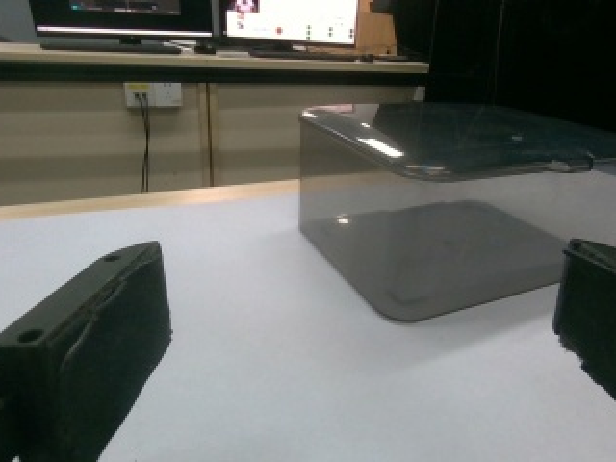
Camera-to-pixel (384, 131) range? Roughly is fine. 28 cm
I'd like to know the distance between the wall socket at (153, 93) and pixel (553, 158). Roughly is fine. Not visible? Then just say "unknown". 130 cm
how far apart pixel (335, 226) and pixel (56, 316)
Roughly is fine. 25 cm
